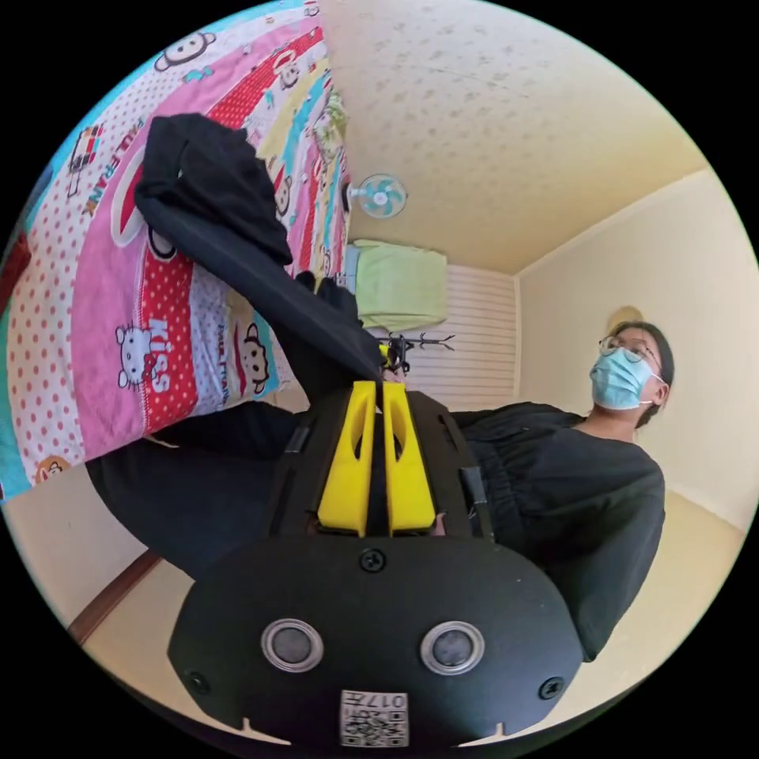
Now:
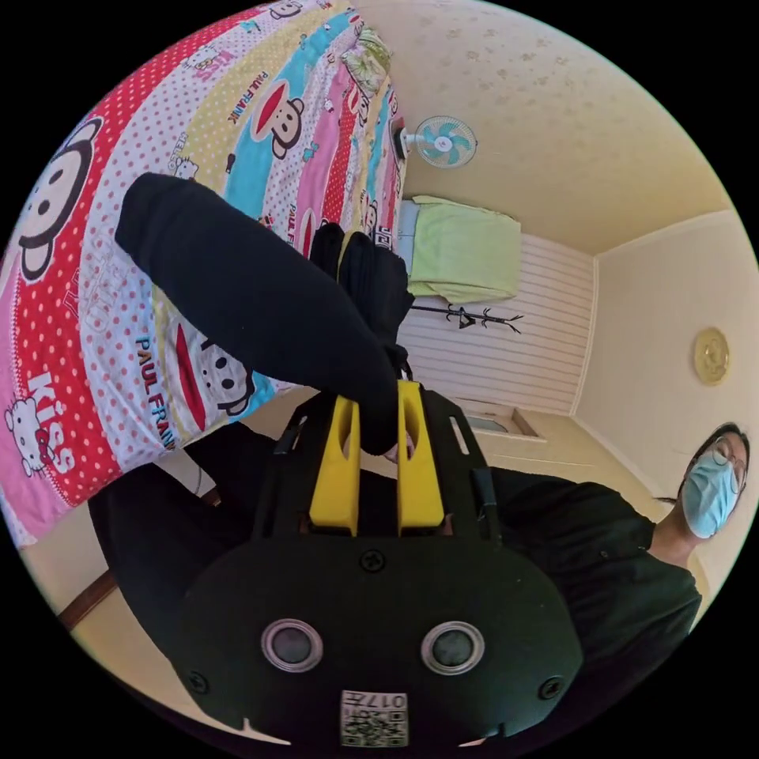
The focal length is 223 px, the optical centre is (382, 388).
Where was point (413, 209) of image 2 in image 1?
[354, 252]
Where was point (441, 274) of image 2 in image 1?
[381, 307]
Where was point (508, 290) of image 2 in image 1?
[440, 315]
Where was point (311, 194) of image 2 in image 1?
[293, 250]
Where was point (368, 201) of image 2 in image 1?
[324, 251]
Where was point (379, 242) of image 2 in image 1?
[339, 283]
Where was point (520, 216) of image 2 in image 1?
[446, 250]
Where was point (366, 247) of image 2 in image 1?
[332, 287]
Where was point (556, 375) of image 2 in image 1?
[491, 382]
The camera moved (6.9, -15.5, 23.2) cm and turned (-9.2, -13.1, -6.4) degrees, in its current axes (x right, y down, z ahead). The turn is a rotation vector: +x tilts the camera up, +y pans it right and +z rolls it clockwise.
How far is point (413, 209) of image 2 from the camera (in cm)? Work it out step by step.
In image 1: (354, 252)
Lens distortion: too large to triangulate
Depth by eye ~ 169.8 cm
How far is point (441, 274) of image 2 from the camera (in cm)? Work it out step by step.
In image 1: (381, 307)
Lens distortion: too large to triangulate
Depth by eye ~ 188.4 cm
